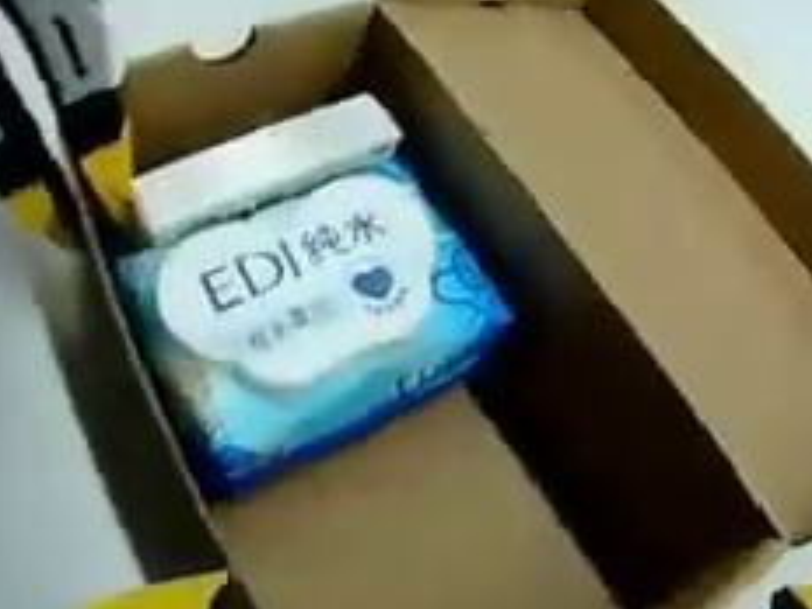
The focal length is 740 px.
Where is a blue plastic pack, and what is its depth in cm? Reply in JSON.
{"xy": [302, 320], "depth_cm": 25.8}
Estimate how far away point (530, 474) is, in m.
0.310
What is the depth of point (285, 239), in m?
0.274
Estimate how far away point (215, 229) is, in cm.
27.0
